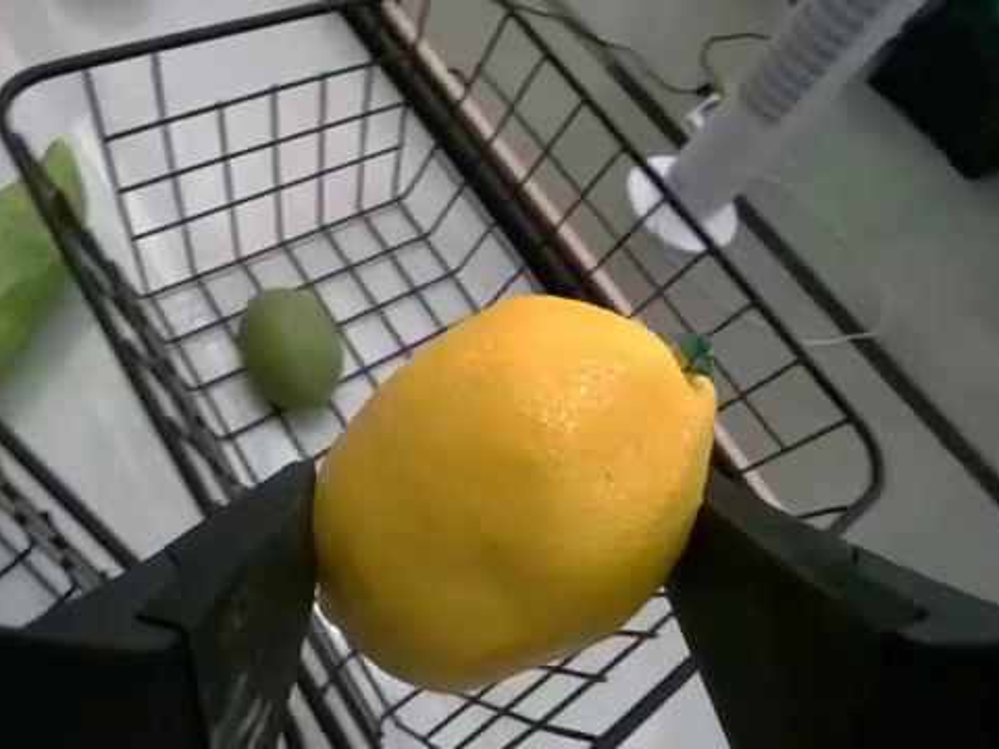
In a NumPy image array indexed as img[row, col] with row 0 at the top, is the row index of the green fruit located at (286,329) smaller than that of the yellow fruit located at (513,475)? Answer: yes
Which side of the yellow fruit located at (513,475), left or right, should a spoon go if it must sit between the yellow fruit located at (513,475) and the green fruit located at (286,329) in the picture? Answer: left
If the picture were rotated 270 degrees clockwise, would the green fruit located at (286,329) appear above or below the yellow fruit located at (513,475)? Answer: below
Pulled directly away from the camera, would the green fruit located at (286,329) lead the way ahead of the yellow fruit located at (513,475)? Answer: yes
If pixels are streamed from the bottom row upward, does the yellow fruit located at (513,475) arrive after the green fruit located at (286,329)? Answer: no
